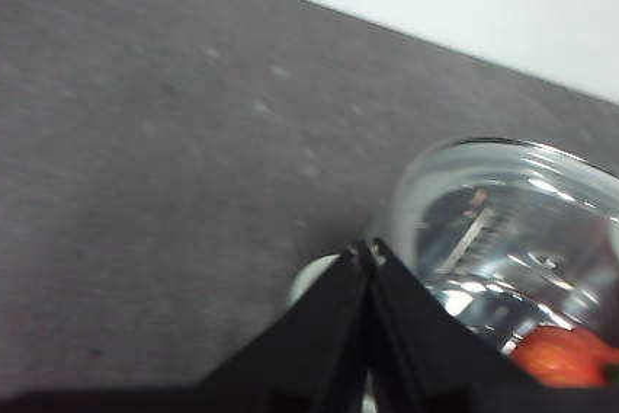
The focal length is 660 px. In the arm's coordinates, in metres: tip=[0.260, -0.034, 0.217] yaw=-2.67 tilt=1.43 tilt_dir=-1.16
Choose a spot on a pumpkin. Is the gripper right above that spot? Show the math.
Pumpkin: pixel (565, 354)
Going straight down, the gripper lands: below the picture
Offset right in the picture ~ 0.141 m
Offset up in the picture ~ 0.110 m
Picture right, in the arm's axes = (cos(yaw), sin(yaw)) = (cos(-2.67), sin(-2.67)) = (-0.891, -0.454)
Picture up, in the arm's axes = (-sin(yaw), cos(yaw)) = (0.454, -0.891)
Move = offset right * picture right + offset up * picture up = 0.141 * (-0.891, -0.454) + 0.110 * (0.454, -0.891) = (-0.076, -0.162) m
Goal = tip + move = (0.260, -0.034) + (-0.076, -0.162) = (0.184, -0.196) m
Length of the move = sqrt((-0.076)**2 + (-0.162)**2) = 0.179 m
Lined up (within 0.02 m)? 0.179 >= 0.02, so no
